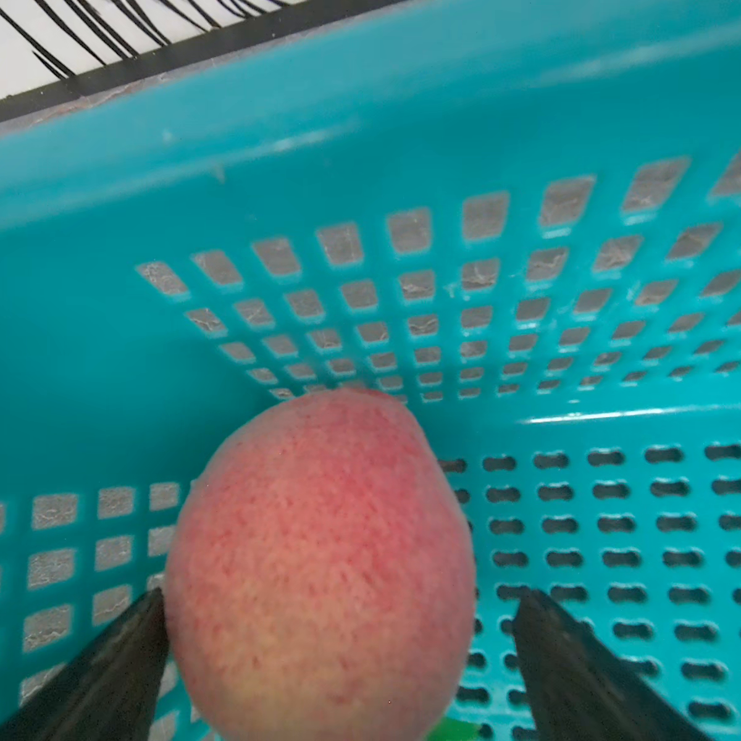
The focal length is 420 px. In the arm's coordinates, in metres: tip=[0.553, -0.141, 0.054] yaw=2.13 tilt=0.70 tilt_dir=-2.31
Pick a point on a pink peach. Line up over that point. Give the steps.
Pink peach: pixel (320, 565)
Going straight down, the gripper lands at: (339, 610)
Gap right in the picture ≈ 0.002 m
Gap up in the picture ≈ 0.015 m
Picture right, in the arm's axes = (cos(yaw), sin(yaw)) = (cos(2.13), sin(2.13)) = (-0.531, 0.848)
Picture up, in the arm's axes = (-sin(yaw), cos(yaw)) = (-0.848, -0.531)
Move = gap right × picture right + gap up × picture up = 0.002 × (-0.531, 0.848) + 0.015 × (-0.848, -0.531) = (-0.014, -0.006) m
New position = tip + move = (0.553, -0.141) + (-0.014, -0.006) = (0.539, -0.147) m
Length of the move = √((-0.014)² + (-0.006)²) = 0.015 m
Lined up before the move (within 0.02 m)? 0.015 < 0.02, so yes
